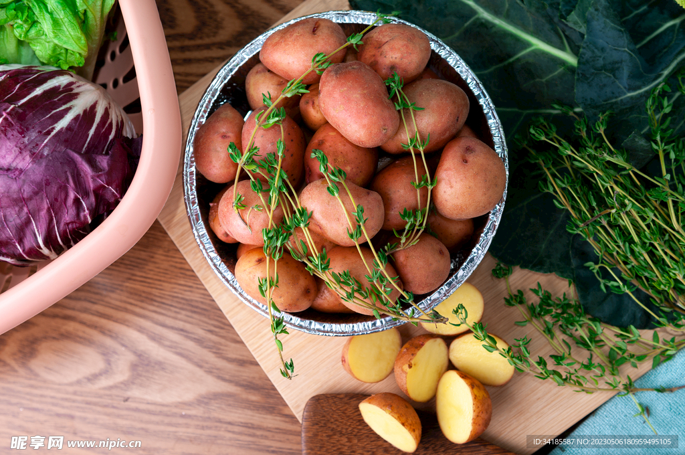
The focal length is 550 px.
How wide does the halved potato at 421,367 measure? Use mm.
37
Camera-wise, the halved potato at 421,367 or the red potato at 432,114, which is closer?
red potato
Would the red potato at 432,114 make it through a 100 mm-wide passage? (Y/N)
Y
I'm wondering whether the foil baking pan is less wide than 500 mm. (Y/N)
Y
How much is the width of the cut potato half at 462,407? Use mm.
41
